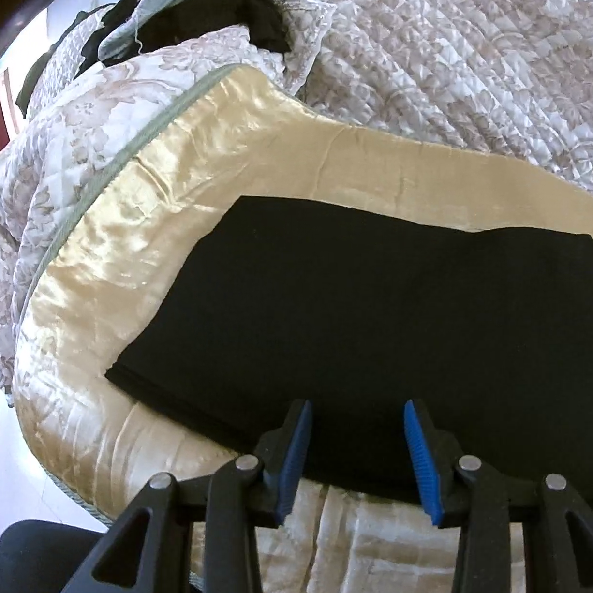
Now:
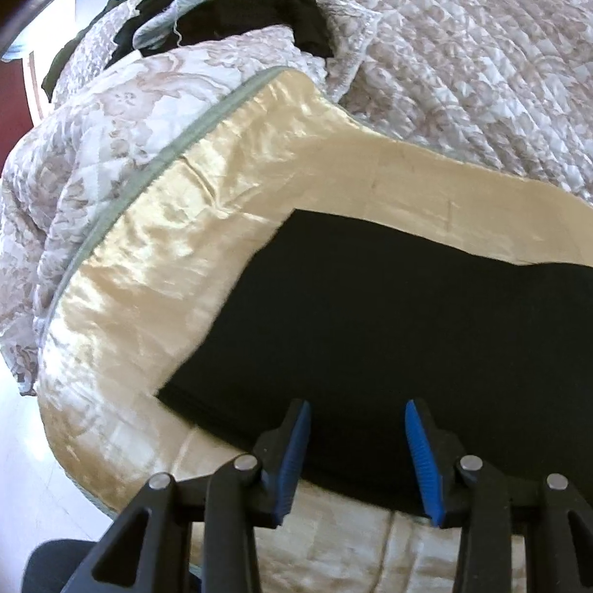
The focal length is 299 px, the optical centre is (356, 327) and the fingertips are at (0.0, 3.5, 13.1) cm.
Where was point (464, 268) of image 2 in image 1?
[415, 240]
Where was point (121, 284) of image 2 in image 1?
[82, 280]
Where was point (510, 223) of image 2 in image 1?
[468, 195]
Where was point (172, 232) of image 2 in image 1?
[129, 228]
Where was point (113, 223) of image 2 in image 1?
[75, 224]
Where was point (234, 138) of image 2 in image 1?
[185, 136]
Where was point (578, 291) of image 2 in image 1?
[544, 257]
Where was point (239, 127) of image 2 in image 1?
[190, 125]
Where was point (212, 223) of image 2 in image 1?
[166, 217]
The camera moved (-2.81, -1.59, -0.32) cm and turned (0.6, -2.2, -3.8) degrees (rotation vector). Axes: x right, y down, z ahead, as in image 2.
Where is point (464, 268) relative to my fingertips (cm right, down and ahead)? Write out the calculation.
Same point in image 1: (415, 240)
Lens distortion: too large to triangulate
Depth: about 20.0 cm
Right of the camera: about 7.7 cm
Down from the camera: about -4.2 cm
From the fingertips = (right, down, depth) - fingertips = (7.7, -4.2, 20.0) - (0.0, 3.5, 13.1) = (7.7, -7.7, 6.9) cm
Between the fingers? no
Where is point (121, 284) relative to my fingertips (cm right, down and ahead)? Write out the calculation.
Same point in image 1: (82, 280)
Lens distortion: too large to triangulate
Depth: about 15.6 cm
Right of the camera: about -16.1 cm
Down from the camera: about -3.0 cm
From the fingertips = (right, down, depth) - fingertips = (-16.1, -3.0, 15.6) - (0.0, 3.5, 13.1) = (-16.1, -6.5, 2.5) cm
Between the fingers? no
